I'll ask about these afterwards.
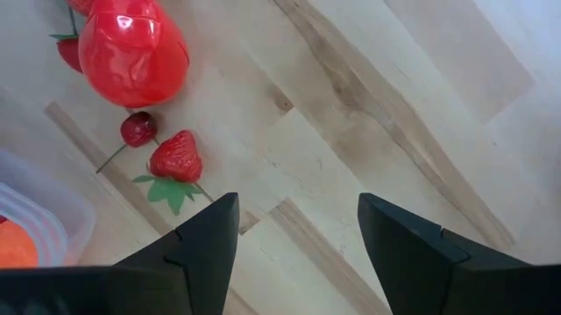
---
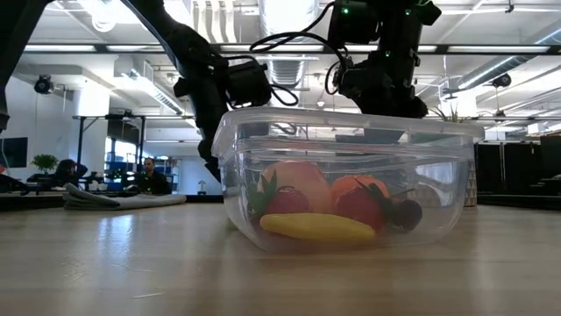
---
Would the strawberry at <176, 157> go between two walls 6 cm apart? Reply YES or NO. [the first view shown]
YES

